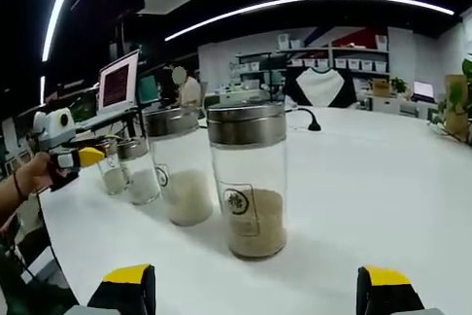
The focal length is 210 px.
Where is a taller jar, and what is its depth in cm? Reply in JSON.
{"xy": [246, 132], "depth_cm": 11.7}
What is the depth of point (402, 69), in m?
3.269
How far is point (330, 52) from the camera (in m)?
3.962
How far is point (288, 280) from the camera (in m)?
0.140
